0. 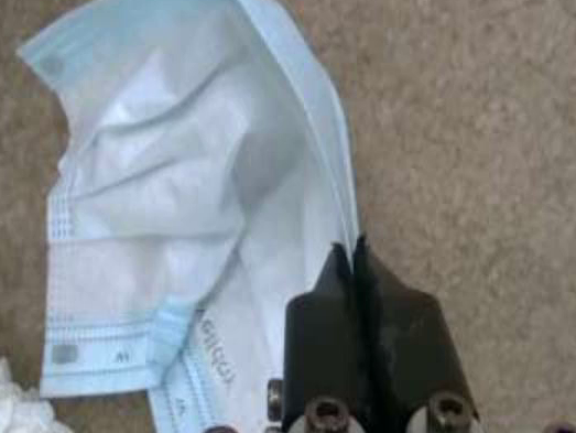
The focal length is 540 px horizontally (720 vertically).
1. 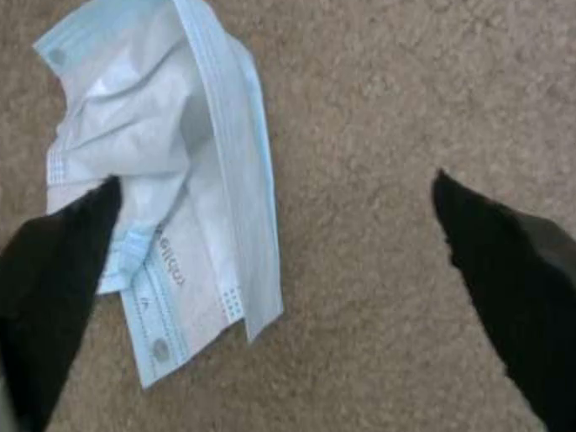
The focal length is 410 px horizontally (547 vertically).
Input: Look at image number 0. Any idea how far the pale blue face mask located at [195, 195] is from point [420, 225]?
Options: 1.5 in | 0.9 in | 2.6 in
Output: 2.6 in
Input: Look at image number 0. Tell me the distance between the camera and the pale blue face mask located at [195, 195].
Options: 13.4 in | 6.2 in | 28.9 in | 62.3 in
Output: 6.2 in
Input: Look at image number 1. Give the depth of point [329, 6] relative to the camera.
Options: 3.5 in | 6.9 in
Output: 6.9 in
